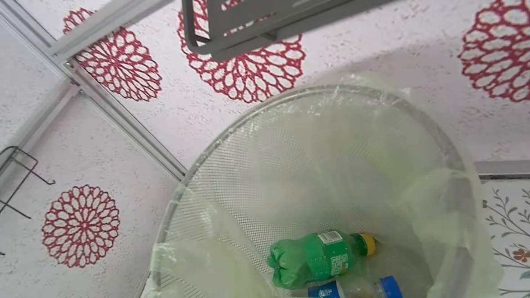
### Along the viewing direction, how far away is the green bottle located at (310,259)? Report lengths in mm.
430 millimeters.

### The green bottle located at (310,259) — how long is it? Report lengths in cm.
15.9 centimeters.

